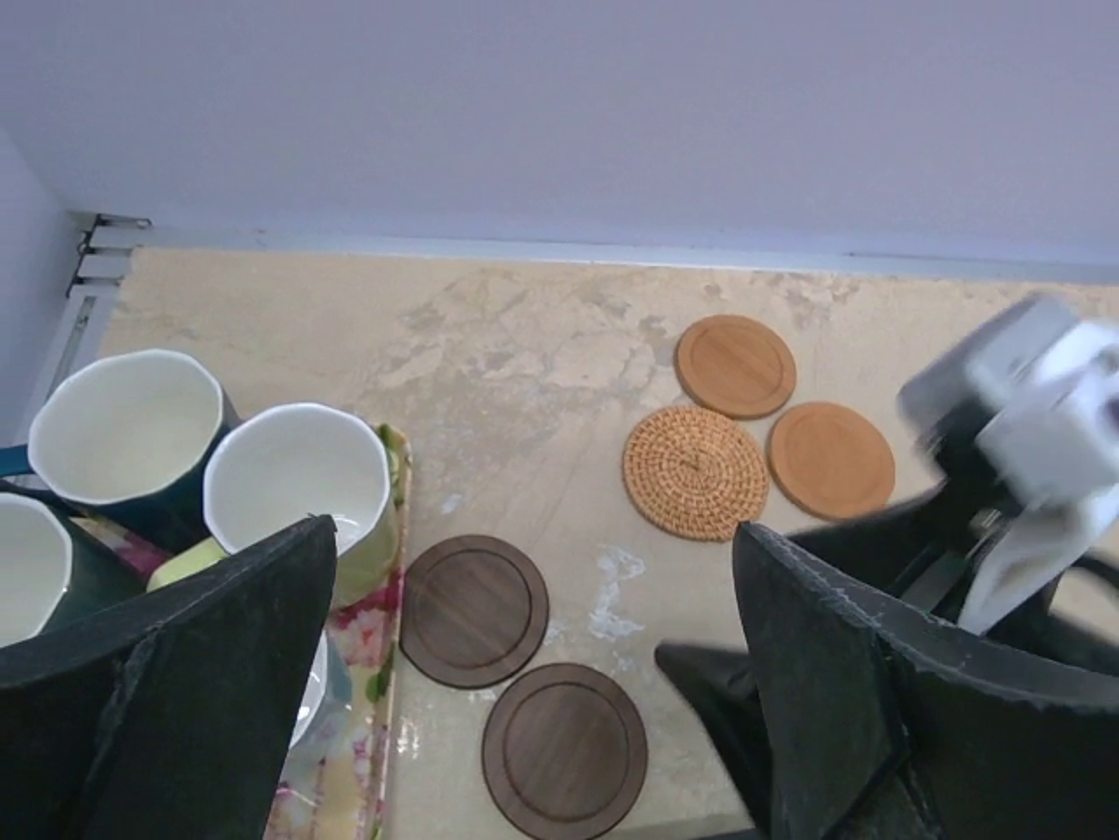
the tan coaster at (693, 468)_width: 10.0 cm
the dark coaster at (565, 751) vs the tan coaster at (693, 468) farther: the tan coaster
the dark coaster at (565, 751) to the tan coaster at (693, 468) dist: 19.4 cm
